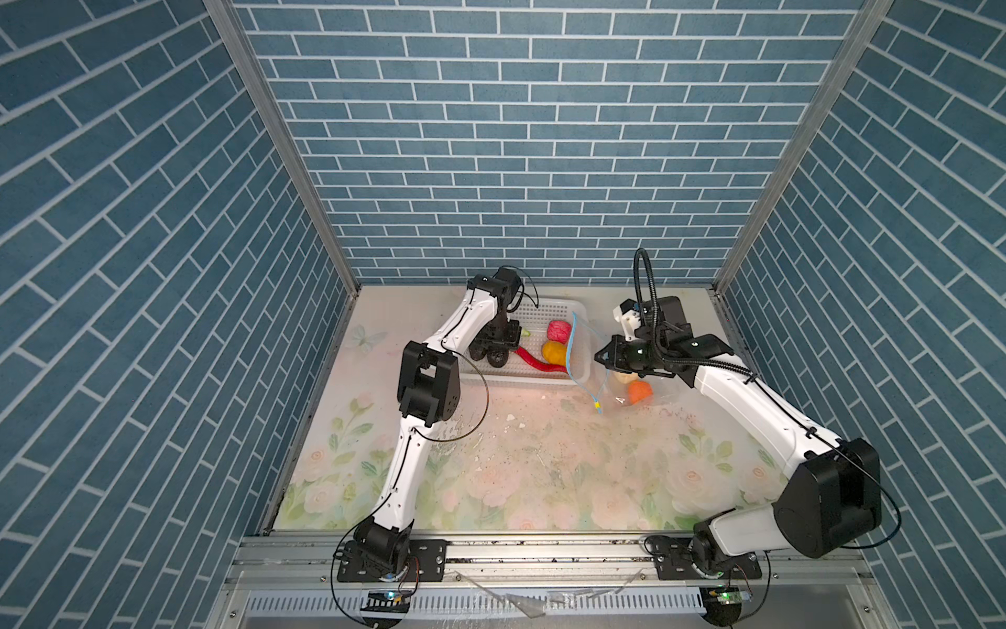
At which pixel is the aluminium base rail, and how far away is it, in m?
(274, 582), 0.736 m
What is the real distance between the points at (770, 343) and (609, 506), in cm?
62.3
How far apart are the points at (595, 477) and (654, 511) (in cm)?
13.5
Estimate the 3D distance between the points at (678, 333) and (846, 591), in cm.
61.1
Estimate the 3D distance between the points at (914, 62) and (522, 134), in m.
0.716
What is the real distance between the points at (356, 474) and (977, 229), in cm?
117.9
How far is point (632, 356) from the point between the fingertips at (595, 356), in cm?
12.4
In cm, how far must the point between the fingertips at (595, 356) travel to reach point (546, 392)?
21.2
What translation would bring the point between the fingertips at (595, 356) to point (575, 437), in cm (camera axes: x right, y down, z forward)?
-3.4, 20.1, 7.9
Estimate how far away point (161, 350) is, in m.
0.599
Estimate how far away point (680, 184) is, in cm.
100.1
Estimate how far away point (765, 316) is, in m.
1.057
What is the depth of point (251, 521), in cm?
80.5
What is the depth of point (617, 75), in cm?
80.3
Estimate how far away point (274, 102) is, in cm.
83.6
